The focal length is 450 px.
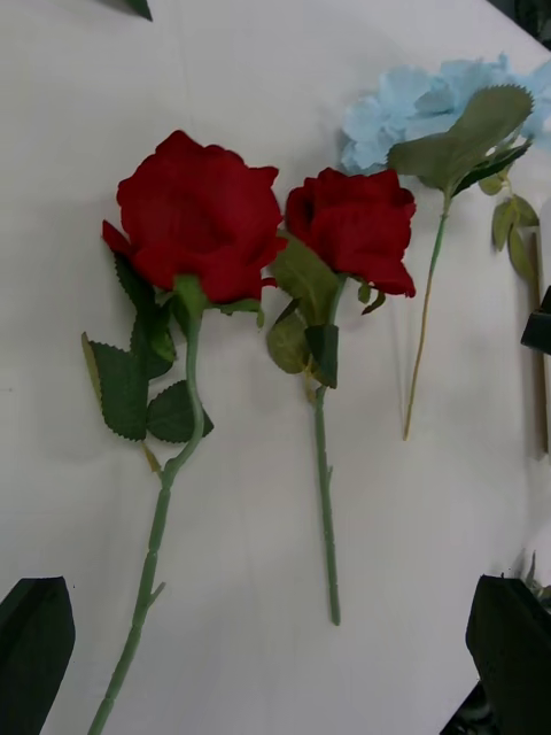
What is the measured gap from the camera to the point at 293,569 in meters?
0.301

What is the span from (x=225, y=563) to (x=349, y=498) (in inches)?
4.45

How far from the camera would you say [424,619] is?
40.8 cm

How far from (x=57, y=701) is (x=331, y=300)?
0.805 ft

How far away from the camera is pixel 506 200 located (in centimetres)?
51.0

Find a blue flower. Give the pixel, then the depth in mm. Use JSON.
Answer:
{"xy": [424, 102], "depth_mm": 275}

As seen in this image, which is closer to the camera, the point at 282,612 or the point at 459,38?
the point at 282,612

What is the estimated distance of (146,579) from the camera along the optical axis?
20.9cm

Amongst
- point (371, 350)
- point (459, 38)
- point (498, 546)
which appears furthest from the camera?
point (498, 546)

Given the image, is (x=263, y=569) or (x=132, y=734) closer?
(x=132, y=734)

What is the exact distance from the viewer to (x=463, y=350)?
0.449 metres

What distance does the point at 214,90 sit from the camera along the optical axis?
0.257m

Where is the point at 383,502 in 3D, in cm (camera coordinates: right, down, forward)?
(9.0, 11.0, 36.5)

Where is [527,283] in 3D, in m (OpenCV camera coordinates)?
(0.314, -0.105, 0.552)

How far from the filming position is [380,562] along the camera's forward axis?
0.364 m

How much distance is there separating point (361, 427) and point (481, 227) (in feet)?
0.910

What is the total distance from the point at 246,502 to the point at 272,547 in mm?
40

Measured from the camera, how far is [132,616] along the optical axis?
0.749ft
